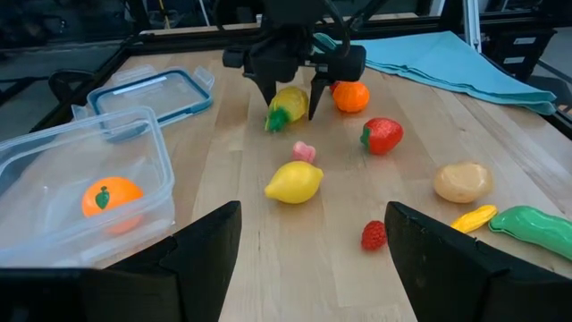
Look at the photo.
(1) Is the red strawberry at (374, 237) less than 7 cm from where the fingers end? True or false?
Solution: False
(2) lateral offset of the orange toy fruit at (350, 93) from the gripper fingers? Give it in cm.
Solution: 7.8 to the right
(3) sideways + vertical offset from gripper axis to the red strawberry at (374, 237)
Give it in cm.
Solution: 6.6 to the right, 9.5 down
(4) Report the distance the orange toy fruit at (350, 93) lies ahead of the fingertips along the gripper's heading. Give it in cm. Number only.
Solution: 33.1
